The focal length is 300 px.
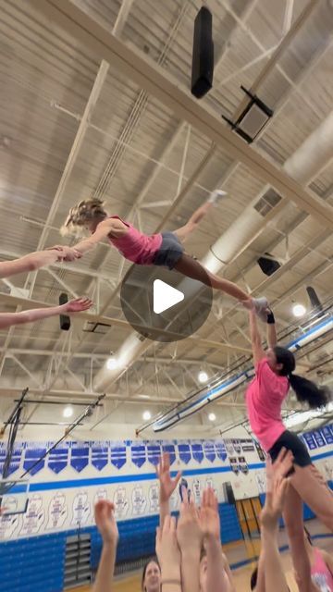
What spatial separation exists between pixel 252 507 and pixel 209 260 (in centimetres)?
933

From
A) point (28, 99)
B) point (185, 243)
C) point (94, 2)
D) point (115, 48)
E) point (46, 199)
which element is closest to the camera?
point (115, 48)

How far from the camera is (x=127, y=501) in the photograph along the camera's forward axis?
7.86m

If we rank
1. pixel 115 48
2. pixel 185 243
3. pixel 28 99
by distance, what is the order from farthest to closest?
1. pixel 185 243
2. pixel 28 99
3. pixel 115 48

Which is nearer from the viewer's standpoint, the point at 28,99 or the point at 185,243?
the point at 28,99

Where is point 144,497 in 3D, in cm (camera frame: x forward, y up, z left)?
(811, -542, 59)

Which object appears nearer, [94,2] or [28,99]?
[94,2]

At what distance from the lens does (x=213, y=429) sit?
10.7 meters

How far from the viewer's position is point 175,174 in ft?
12.4

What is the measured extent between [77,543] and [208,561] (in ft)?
25.1

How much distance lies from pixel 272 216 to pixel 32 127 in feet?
9.26

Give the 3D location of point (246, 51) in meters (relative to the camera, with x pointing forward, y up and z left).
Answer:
(2.88, 2.34, -0.76)

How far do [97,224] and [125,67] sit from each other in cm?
115

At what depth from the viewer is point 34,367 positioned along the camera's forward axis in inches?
299

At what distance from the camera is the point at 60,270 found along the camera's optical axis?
15.9 ft

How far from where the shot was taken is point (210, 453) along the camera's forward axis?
9953 mm

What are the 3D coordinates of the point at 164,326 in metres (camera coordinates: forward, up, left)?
(2.06, -0.21, 0.02)

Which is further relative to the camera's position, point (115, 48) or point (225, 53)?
point (225, 53)

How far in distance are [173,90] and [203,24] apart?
0.40m

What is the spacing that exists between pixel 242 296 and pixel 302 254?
8.92 feet

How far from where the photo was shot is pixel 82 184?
12.5ft

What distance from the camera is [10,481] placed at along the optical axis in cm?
557

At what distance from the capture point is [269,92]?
3.20 m
